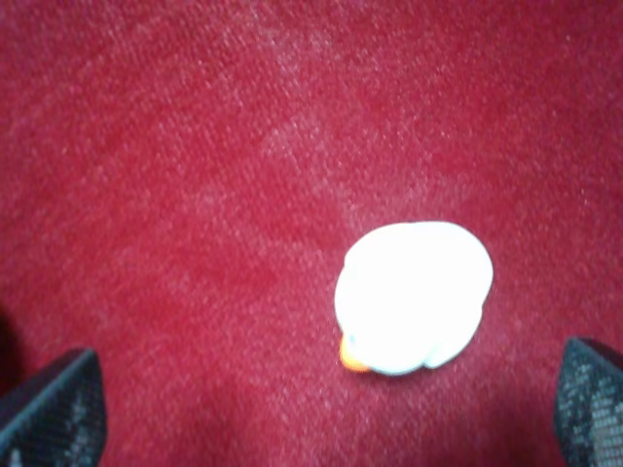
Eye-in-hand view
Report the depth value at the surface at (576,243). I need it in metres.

about 0.197 m

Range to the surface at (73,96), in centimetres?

about 19.7 cm

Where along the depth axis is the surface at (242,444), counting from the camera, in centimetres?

about 20.4 cm

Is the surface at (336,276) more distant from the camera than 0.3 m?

no

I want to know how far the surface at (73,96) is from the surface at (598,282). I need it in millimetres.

about 186 mm

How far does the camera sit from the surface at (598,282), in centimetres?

about 19.8 cm

